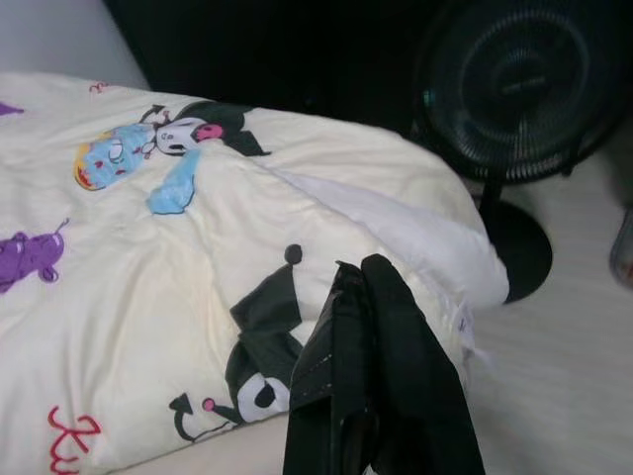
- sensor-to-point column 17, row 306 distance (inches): 17.3
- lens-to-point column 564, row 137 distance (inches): 25.9
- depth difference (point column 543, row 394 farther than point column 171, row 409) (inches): 18.8
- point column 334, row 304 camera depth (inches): 3.3
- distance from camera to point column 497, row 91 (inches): 25.5
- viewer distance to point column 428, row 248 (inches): 16.8
